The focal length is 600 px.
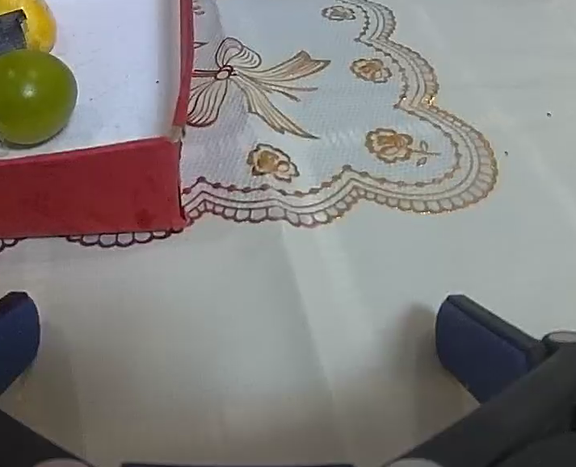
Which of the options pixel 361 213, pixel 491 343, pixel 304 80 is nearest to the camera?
pixel 491 343

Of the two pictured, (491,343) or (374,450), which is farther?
(374,450)

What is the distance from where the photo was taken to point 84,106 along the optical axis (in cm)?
22.2

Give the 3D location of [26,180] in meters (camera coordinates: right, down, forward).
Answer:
(-0.071, -0.013, 0.154)

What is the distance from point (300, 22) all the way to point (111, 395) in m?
0.211

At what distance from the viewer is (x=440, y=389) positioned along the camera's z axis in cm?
14.7

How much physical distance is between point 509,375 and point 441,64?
19.4cm

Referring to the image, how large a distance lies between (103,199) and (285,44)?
0.139m

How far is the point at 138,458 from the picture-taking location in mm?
129

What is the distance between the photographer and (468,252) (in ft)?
0.599

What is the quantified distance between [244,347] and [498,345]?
69 mm

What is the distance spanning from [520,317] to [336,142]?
0.309 feet

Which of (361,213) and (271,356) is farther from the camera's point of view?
(361,213)

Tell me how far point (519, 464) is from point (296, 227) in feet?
0.430

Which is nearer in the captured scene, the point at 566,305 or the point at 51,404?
the point at 51,404

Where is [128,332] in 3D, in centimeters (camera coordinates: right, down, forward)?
(-4.2, 2.7, 15.5)

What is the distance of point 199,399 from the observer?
0.142 m

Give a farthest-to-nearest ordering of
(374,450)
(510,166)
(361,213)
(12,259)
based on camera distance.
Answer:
(510,166) > (361,213) > (12,259) > (374,450)

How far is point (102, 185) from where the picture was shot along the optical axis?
0.162 meters

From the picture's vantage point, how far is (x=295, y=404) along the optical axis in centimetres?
14.3

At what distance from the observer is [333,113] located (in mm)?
232

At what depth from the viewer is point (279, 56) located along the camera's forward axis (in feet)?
0.858

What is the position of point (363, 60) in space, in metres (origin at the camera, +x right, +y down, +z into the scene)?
(0.035, -0.077, 0.262)
